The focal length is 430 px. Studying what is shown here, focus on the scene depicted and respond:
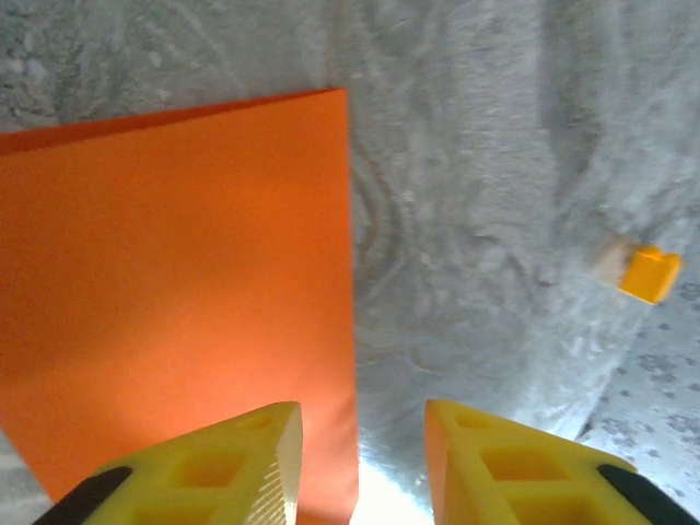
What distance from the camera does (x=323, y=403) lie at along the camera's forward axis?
0.172 metres

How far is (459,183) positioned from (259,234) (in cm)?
9.2

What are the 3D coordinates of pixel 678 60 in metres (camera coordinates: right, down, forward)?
(0.200, -0.125, 0.262)

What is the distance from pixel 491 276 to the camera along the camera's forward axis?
0.742ft

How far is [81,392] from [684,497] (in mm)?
752

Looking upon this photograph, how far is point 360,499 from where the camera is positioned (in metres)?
0.240

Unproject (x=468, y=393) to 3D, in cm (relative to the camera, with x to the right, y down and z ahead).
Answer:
(7.3, 8.3, 27.5)

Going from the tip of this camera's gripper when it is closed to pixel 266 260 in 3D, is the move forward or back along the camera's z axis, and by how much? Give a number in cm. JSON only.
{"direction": "forward", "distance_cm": 2.8}

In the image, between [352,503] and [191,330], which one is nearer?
[191,330]

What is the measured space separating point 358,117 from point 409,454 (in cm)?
20.7

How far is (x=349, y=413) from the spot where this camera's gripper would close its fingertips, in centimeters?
10.3

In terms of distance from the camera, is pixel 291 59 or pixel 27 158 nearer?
pixel 27 158

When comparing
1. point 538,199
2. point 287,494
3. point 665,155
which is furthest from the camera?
point 665,155

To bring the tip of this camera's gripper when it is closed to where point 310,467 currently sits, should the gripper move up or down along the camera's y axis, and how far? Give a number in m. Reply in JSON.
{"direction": "down", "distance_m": 0.054}

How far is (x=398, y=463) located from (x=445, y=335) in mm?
89

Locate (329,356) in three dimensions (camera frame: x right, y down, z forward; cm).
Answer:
(-1.0, 3.5, 16.3)

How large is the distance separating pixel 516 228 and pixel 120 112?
7.38 inches

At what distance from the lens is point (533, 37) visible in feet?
0.538

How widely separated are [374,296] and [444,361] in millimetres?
86

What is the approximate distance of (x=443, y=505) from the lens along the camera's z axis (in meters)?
0.073

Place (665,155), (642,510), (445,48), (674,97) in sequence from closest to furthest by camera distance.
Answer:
(642,510), (445,48), (674,97), (665,155)

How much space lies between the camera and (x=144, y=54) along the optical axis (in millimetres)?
87

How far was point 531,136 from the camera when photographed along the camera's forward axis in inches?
7.56

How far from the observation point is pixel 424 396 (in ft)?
0.777

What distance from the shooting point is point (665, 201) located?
0.378m

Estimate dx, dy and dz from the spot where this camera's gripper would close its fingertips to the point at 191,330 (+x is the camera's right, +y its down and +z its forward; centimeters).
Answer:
(-4.5, -1.7, 2.1)

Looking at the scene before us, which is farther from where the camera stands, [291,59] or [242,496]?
[291,59]
